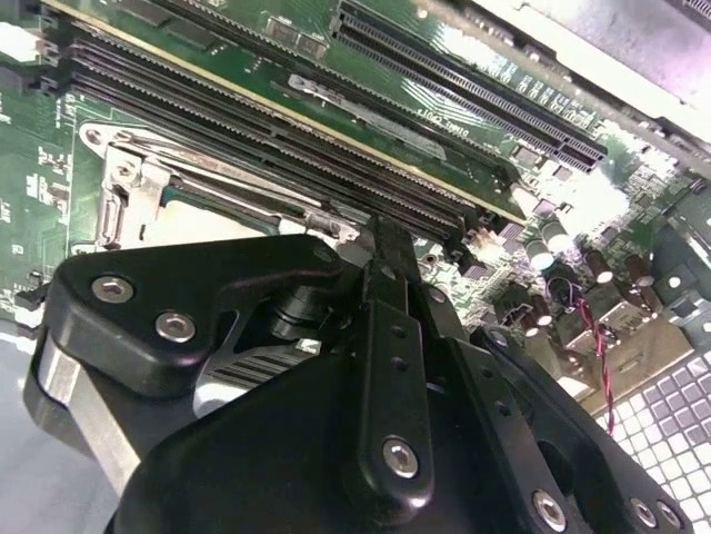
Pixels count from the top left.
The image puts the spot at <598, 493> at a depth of 8.1 centimeters.
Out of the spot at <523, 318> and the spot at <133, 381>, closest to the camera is the spot at <133, 381>.
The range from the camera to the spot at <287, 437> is 6.6 centimeters.
